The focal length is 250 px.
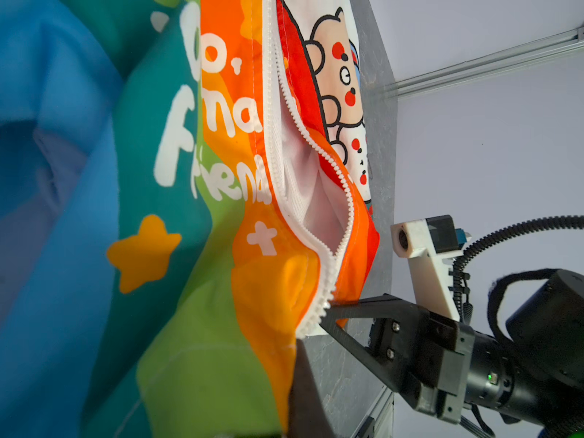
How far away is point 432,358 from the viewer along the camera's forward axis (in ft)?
0.62

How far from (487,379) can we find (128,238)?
0.26 metres

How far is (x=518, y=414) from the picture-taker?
8.21 inches

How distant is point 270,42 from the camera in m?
0.16

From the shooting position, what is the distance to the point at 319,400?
6.9 centimetres

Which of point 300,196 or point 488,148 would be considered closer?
point 300,196

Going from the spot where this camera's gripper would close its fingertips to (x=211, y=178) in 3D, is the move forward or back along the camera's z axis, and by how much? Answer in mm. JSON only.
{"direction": "forward", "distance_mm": 33}

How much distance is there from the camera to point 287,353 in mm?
74

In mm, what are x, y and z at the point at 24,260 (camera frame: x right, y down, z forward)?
(-84, 12, 73)

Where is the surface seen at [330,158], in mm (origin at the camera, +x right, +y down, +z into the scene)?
(31, -47, 205)

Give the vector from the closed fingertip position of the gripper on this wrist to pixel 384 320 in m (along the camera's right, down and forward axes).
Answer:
(0.085, 0.032, 0.124)

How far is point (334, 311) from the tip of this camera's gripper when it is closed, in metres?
0.12

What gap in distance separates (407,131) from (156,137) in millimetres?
756

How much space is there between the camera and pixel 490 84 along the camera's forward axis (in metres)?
0.63

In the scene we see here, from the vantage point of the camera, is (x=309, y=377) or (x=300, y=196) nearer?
(x=309, y=377)

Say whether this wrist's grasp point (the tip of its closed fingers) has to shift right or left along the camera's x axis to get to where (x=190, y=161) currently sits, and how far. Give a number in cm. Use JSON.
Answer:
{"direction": "left", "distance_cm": 3.4}

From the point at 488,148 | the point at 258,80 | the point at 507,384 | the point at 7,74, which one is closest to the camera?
the point at 7,74

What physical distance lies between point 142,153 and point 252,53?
0.11 meters

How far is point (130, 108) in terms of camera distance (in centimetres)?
7.2

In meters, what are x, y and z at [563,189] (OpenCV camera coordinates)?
(0.561, -0.058, 0.542)

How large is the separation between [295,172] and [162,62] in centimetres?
13.5

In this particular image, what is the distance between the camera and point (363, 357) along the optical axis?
206 millimetres

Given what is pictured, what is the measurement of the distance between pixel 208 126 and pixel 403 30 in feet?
2.07

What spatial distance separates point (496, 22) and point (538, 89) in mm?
175

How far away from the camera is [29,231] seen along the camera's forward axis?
7.4 centimetres

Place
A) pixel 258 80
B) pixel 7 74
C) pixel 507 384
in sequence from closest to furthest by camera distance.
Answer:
pixel 7 74 → pixel 258 80 → pixel 507 384
